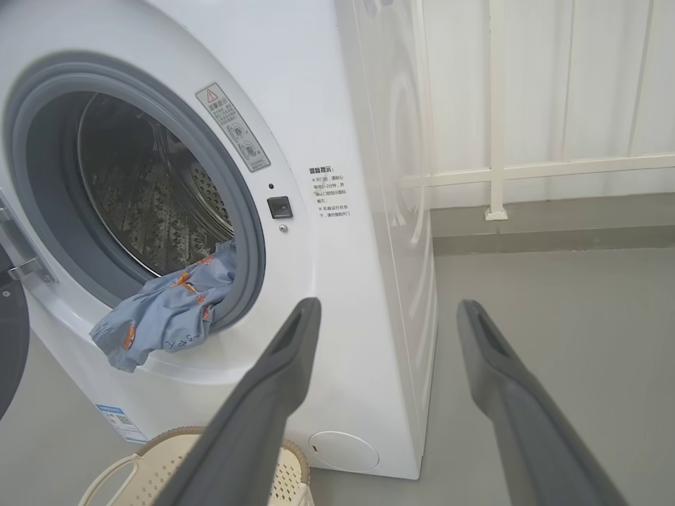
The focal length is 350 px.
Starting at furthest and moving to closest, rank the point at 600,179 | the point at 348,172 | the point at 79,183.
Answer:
the point at 600,179 → the point at 79,183 → the point at 348,172

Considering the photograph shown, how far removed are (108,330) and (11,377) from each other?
0.617 ft

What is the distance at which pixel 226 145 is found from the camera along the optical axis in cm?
34.8

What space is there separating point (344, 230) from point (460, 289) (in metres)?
0.72

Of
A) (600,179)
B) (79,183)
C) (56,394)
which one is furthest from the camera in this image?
(600,179)

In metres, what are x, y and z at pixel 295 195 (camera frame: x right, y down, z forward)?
(-0.040, -0.056, 0.346)

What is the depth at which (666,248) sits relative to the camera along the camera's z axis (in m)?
0.88

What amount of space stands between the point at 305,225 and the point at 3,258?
42.8 cm

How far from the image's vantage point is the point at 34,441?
786 mm

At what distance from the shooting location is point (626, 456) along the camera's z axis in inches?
17.42

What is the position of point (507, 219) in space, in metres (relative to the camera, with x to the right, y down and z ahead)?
(0.580, -0.117, 1.132)

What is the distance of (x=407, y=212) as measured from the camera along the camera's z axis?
47.6cm

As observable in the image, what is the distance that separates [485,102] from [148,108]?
1.00m

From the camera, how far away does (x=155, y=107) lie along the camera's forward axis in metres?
0.35

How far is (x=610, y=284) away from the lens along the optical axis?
80.4 cm

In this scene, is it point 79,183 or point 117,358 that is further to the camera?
point 79,183

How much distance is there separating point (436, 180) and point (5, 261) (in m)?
1.06

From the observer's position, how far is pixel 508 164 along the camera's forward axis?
1111 millimetres

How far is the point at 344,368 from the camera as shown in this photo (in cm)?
41.2

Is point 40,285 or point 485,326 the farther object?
point 40,285

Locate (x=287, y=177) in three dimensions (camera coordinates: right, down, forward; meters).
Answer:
(-0.047, -0.071, 0.341)

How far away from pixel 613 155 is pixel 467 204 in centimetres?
47.6

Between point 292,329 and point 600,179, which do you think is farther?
point 600,179
